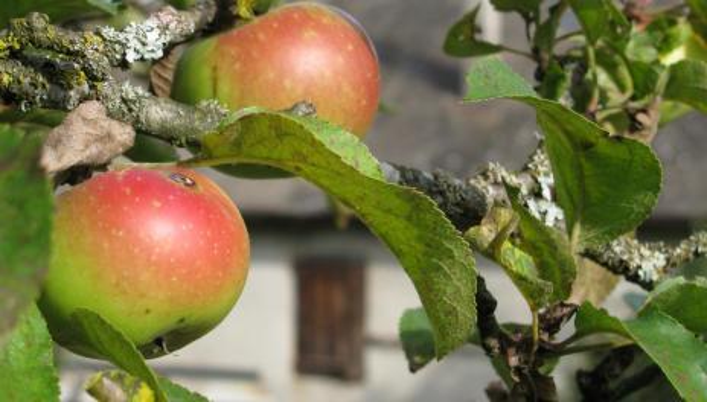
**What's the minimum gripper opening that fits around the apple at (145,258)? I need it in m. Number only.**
0.07

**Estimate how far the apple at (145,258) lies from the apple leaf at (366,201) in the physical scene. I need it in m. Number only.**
0.08

